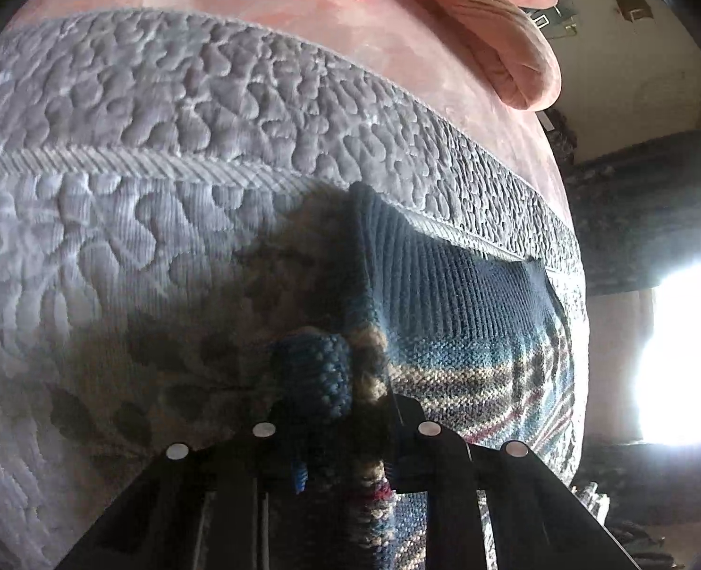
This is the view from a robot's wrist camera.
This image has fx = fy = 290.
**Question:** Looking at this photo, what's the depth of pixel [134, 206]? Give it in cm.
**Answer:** It's roughly 10.5 centimeters from the lens.

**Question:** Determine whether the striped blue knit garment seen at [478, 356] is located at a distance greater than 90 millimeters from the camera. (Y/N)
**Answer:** Y

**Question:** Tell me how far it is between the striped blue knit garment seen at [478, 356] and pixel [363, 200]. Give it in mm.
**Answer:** Around 137 millimeters.

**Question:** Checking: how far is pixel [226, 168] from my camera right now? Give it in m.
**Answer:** Approximately 0.136 meters.

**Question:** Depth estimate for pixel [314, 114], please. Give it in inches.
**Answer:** 6.9 inches.

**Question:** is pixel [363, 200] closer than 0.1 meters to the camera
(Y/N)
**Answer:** N

